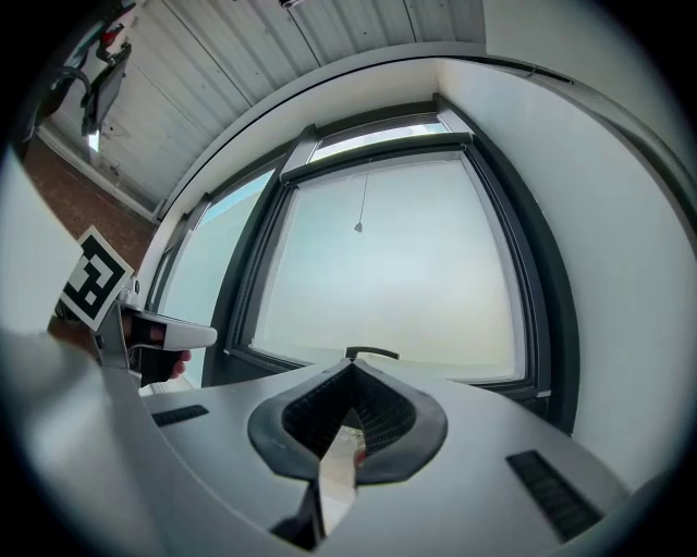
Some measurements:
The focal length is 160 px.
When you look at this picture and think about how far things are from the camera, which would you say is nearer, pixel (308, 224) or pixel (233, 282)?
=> pixel (233, 282)
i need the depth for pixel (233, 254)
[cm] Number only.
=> 55.2
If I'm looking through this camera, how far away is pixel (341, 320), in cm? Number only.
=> 42.1
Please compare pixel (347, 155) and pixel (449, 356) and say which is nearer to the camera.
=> pixel (449, 356)
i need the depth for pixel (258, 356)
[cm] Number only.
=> 40.1
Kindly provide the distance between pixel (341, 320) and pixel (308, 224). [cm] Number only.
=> 39.9
